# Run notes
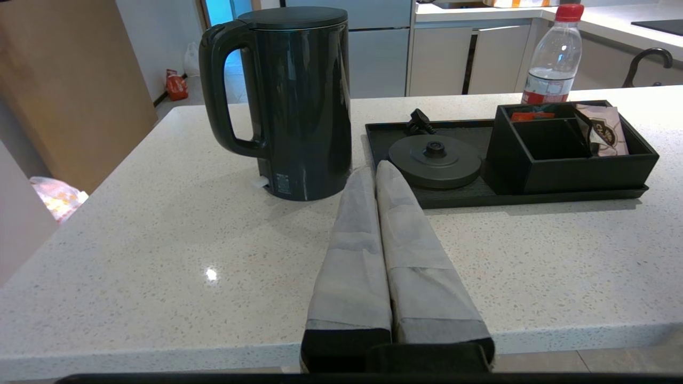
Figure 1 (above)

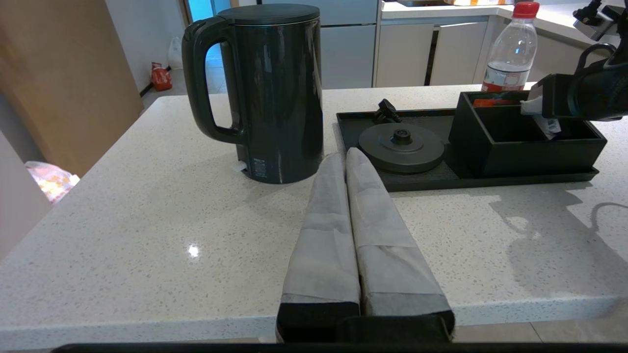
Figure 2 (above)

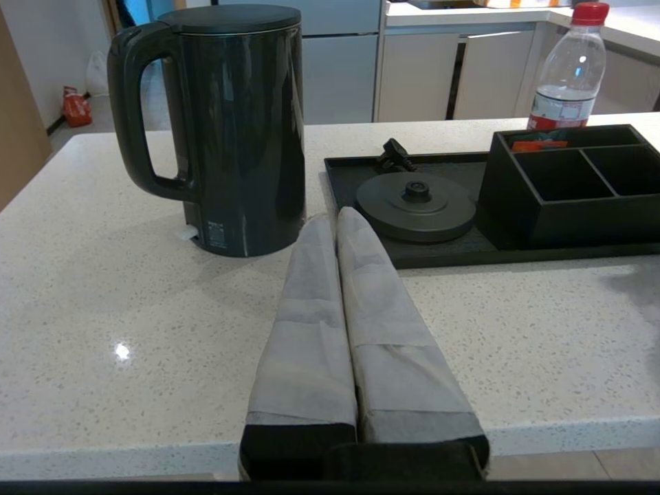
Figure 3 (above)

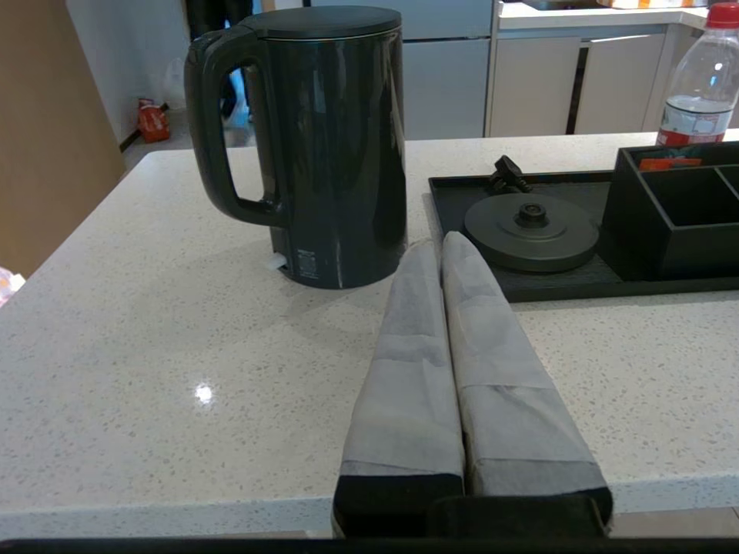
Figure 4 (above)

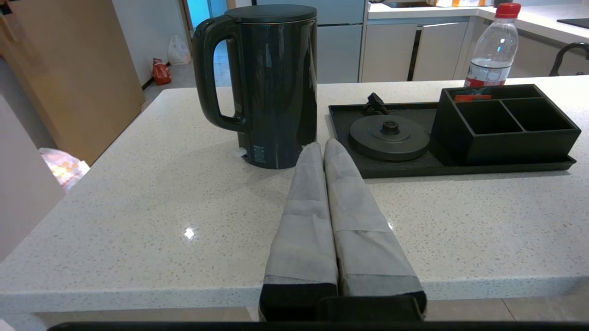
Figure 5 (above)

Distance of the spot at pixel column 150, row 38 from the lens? approx. 3.379 m
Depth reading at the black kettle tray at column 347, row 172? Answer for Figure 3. approx. 0.638 m
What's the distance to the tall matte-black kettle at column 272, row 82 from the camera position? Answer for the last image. approx. 0.411 m
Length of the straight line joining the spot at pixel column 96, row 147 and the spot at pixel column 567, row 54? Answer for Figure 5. approx. 2.598 m
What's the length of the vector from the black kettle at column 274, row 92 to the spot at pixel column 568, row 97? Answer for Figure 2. approx. 0.358 m
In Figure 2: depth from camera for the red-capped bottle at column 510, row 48 approx. 0.495 m
